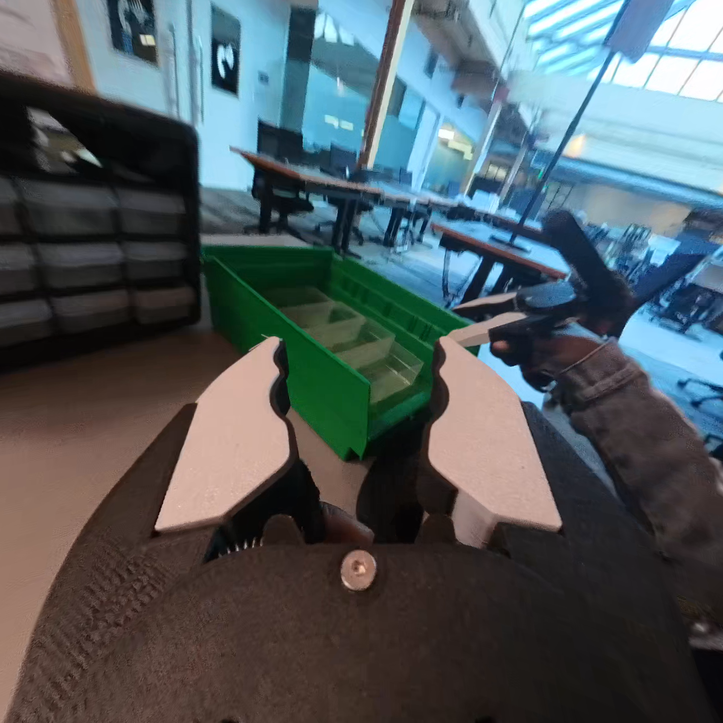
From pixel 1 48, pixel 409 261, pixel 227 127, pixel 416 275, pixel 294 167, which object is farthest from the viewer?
pixel 227 127

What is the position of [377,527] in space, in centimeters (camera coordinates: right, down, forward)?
(1.2, 12.2, 22.2)

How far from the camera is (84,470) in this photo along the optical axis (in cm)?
21.3

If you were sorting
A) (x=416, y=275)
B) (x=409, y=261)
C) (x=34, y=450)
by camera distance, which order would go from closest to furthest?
1. (x=34, y=450)
2. (x=416, y=275)
3. (x=409, y=261)

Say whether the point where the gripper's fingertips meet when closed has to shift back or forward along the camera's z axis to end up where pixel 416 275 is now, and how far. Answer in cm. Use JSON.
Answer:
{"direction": "forward", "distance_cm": 341.0}

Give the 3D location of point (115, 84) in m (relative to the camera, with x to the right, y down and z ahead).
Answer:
(-2.677, -3.013, 3.295)

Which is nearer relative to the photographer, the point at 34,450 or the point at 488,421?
the point at 488,421

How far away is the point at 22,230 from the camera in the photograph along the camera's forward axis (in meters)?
0.233

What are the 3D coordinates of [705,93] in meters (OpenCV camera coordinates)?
(4.448, -3.468, 3.926)

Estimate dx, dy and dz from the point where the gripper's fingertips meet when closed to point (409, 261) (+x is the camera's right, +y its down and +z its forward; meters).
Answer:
(0.638, -1.321, 3.880)

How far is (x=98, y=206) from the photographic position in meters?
0.252

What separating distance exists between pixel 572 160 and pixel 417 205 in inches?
121.58

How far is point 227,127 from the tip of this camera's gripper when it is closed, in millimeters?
5790

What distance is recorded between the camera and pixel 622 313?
30.2cm

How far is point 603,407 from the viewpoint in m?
0.308

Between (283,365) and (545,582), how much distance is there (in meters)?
0.101

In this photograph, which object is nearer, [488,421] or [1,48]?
[488,421]

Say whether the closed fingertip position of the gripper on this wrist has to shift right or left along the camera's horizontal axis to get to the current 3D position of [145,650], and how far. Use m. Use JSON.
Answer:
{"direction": "left", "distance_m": 0.029}

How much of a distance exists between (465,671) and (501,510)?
29 mm

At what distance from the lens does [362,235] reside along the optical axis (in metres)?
4.077

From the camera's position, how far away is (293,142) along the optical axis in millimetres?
2968

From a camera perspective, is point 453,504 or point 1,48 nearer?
point 453,504

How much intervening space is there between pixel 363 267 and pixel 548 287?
9.62 inches

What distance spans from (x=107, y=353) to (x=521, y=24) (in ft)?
24.879

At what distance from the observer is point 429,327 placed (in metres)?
0.403

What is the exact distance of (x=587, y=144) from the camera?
4790 millimetres

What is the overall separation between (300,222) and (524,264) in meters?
3.386
